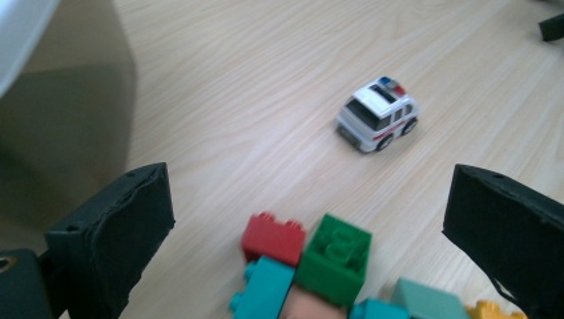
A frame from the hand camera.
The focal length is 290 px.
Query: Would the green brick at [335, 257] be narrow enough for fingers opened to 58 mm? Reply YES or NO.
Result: YES
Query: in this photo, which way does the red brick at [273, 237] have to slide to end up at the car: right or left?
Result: right
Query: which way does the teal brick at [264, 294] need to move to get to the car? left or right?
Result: right
